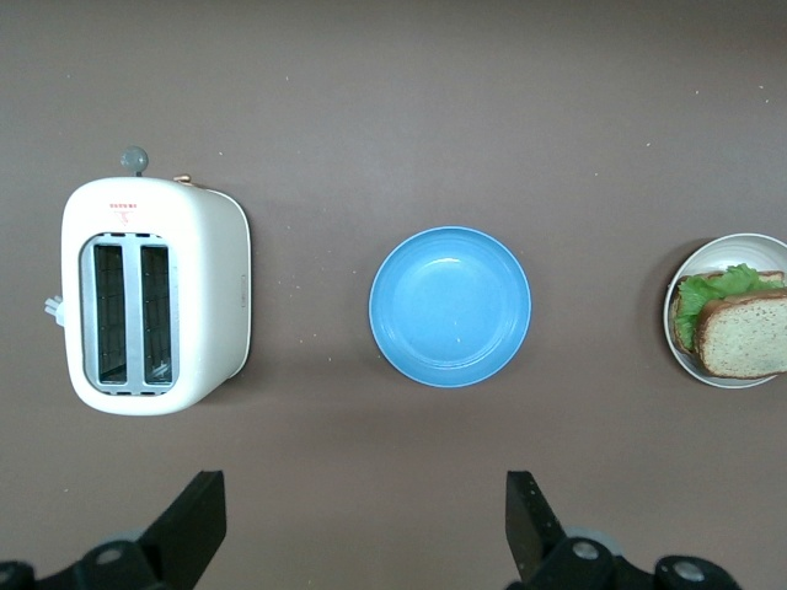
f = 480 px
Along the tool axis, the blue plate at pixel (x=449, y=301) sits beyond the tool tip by 43.9 cm.
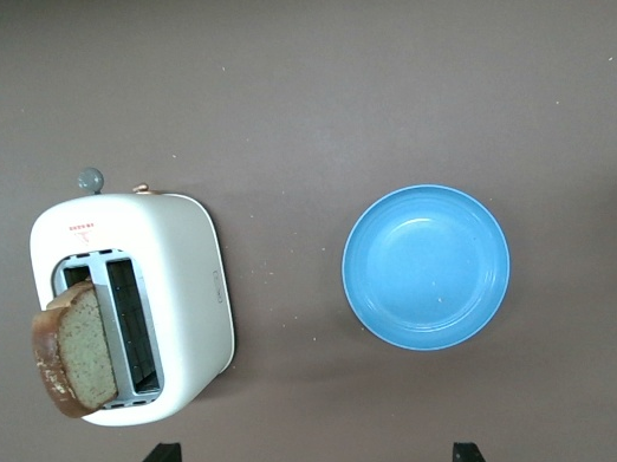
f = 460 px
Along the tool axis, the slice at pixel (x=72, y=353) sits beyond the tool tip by 21.3 cm.
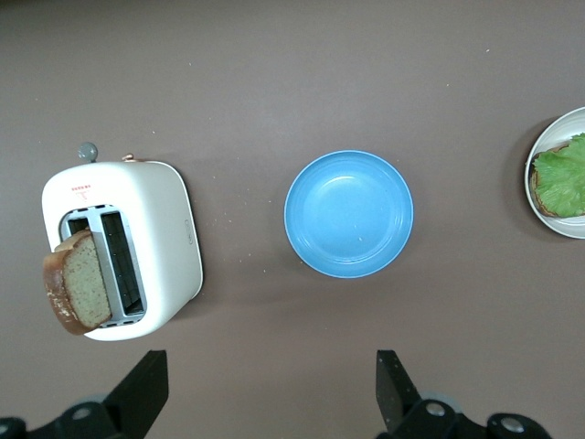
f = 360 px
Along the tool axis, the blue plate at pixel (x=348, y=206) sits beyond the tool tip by 40.4 cm.
